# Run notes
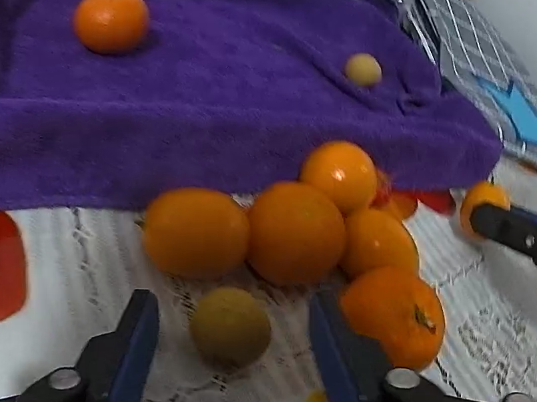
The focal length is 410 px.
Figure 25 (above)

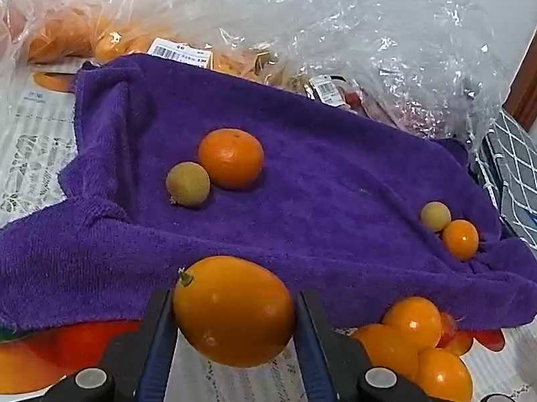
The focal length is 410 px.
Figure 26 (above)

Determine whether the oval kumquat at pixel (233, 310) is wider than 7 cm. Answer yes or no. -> no
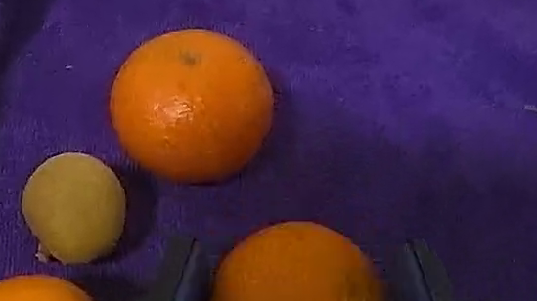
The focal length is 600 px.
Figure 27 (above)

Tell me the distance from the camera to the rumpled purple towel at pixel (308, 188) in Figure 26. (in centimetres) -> Roughly 29.6 cm.
